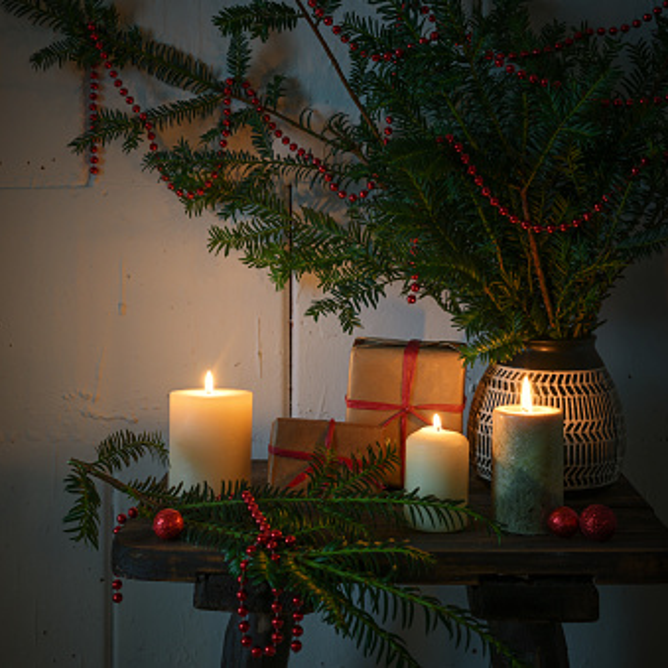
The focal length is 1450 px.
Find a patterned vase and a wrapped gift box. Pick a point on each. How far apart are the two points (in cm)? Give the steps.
Patterned vase: at (564, 391), depth ≈ 147.6 cm
Wrapped gift box: at (406, 383), depth ≈ 152.6 cm
Offset in the image plane ≈ 15.4 cm
Depth offset = 152.6 − 147.6 = 5.0 cm
Distance = √(offset in the image plane² + depth offset²) = √(15.4² + 5.0²) = 16.2 cm
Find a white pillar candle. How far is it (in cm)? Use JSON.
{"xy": [527, 464], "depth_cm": 138.5}
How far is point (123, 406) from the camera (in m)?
1.766
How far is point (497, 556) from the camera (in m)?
1.354
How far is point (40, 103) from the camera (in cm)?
174.4
